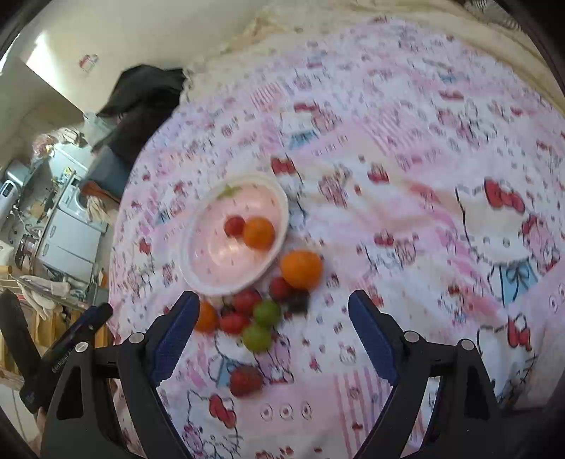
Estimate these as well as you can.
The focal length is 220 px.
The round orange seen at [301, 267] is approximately 4 centimetres in width.
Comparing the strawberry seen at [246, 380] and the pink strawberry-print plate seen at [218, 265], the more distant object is the pink strawberry-print plate.
